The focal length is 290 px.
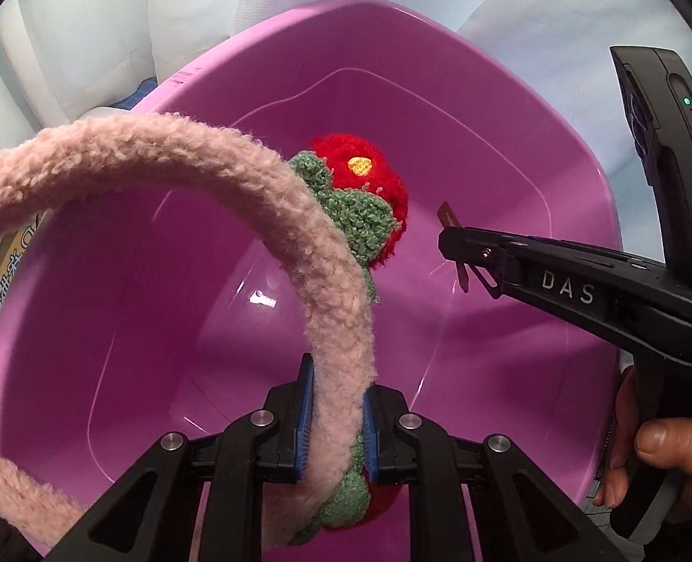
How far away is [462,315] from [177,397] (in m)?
0.27

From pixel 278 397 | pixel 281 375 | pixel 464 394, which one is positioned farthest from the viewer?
pixel 281 375

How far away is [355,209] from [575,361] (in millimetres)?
156

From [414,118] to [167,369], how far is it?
0.916 feet

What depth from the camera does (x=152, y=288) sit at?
125mm

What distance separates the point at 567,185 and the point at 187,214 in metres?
0.28

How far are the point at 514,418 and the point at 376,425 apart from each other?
0.451 ft

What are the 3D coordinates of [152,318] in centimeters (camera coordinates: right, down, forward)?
(-10.6, 2.0, 13.5)

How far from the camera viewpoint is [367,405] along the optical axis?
0.09 meters

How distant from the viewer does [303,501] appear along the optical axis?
7.6 centimetres

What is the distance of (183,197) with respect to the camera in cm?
11.9

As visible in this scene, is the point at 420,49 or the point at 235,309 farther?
the point at 235,309

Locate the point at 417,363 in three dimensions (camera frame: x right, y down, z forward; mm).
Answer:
(69, 79, 273)

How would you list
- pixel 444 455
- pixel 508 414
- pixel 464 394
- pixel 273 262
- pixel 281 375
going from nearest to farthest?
pixel 444 455 < pixel 508 414 < pixel 464 394 < pixel 281 375 < pixel 273 262

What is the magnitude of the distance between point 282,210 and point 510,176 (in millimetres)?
231

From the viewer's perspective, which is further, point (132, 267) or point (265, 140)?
point (265, 140)

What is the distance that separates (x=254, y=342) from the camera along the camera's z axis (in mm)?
236

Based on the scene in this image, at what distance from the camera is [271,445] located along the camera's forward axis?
66mm

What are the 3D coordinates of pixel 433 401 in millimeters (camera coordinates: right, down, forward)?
(81, 110, 246)

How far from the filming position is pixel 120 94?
241 mm

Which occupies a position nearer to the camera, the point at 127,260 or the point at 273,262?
the point at 127,260

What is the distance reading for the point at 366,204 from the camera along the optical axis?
0.361 feet

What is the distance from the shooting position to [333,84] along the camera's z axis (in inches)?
7.75
